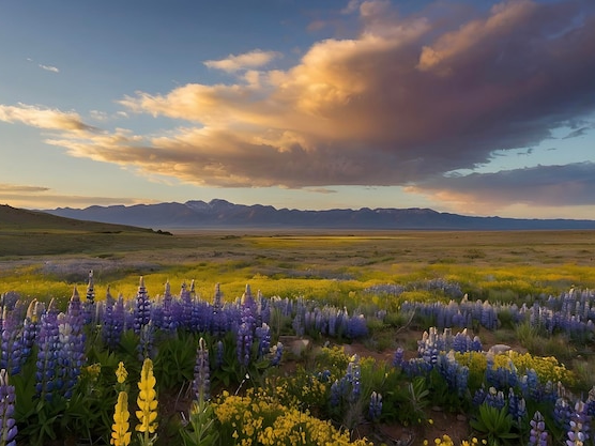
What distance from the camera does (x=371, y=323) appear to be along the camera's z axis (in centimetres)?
849

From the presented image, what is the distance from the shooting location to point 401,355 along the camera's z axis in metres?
5.50

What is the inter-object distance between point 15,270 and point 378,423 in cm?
2380

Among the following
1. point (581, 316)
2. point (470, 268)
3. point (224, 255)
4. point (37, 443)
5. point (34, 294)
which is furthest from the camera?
point (224, 255)

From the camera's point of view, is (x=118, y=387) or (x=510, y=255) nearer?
(x=118, y=387)

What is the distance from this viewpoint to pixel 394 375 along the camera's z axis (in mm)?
5029

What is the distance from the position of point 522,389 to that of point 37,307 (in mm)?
5840

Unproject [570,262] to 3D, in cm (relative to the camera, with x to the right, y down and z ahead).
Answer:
(2001, 292, 3027)

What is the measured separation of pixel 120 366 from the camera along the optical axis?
9.08ft

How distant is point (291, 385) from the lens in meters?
4.67

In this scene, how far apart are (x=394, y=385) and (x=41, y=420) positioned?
3724mm

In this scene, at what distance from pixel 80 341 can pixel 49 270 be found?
20365 mm

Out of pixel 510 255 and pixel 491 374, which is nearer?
pixel 491 374

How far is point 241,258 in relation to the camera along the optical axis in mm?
35152

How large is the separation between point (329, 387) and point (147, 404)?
3093 millimetres

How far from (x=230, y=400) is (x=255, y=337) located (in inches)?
72.1

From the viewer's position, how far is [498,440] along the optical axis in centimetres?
429

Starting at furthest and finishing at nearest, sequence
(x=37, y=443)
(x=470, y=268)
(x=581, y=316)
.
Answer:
(x=470, y=268)
(x=581, y=316)
(x=37, y=443)

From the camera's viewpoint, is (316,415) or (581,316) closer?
(316,415)

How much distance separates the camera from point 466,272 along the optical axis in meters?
21.8

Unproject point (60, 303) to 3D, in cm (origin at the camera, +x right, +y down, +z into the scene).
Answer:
(-615, 209, 1045)

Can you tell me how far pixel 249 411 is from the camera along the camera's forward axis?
12.6 feet

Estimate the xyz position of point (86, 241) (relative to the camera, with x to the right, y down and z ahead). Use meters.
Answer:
(-32.54, 2.84, 62.04)
